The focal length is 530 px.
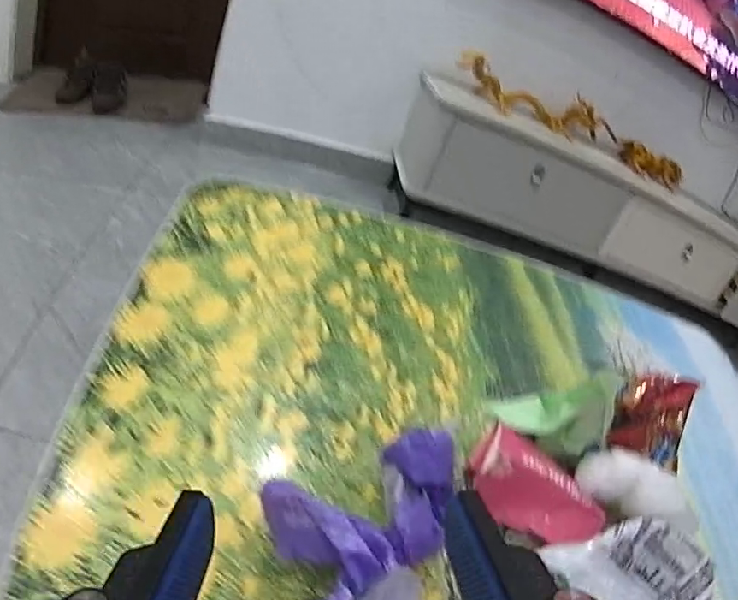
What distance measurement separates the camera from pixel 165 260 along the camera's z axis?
0.319 meters

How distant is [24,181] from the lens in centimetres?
115.7

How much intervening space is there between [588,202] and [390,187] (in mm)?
623

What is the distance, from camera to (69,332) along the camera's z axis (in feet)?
2.714

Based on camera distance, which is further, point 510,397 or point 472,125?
point 472,125

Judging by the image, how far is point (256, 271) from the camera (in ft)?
1.104

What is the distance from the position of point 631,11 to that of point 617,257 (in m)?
0.777

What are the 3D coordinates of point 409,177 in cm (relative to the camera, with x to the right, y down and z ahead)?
(11.1, -33.4, 140.6)

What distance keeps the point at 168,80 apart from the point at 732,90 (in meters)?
2.149

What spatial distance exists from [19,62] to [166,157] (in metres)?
1.103

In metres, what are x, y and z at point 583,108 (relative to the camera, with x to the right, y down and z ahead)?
(0.646, -0.587, 1.416)

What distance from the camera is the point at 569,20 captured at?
1.348 m

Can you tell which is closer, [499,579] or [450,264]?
[499,579]

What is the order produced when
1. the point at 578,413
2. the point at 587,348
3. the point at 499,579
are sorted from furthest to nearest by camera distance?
the point at 587,348 → the point at 578,413 → the point at 499,579

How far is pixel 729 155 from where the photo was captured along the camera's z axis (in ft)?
5.224

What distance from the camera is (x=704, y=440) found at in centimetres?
35.8

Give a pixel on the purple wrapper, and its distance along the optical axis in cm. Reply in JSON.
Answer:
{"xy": [364, 557], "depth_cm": 16.6}

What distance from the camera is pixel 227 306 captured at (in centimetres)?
30.1
